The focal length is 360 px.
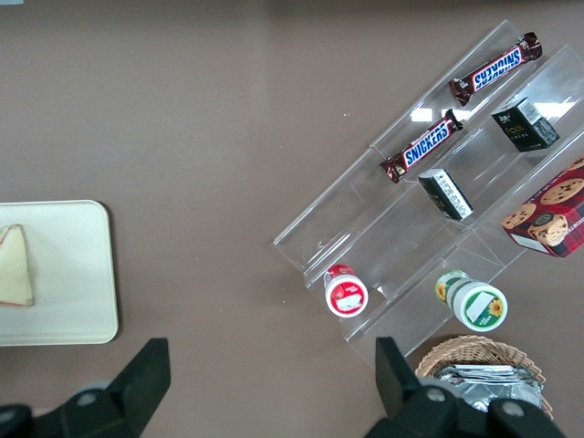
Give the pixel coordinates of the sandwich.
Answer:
[14, 265]

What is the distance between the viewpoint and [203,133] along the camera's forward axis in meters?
0.60

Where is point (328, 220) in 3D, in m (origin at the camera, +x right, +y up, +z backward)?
(0.051, -0.007, -0.609)

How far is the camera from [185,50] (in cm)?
58.4

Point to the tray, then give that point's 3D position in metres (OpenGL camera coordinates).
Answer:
[73,274], at (-0.387, -0.100, -0.629)

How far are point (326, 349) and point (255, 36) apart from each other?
0.54 m

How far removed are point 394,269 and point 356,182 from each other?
0.16 m

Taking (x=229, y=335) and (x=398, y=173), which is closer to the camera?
(x=398, y=173)

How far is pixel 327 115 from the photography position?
1.946 ft

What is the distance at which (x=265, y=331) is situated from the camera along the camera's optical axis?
630 mm

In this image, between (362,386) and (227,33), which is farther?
(362,386)

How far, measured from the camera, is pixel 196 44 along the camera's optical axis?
582mm

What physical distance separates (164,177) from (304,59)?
300mm

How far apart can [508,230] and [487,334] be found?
26.5cm

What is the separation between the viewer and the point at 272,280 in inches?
24.47

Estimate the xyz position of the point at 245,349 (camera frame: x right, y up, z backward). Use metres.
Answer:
(-0.091, -0.234, -0.635)

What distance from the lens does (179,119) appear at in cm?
59.5

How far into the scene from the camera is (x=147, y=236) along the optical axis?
61.7cm
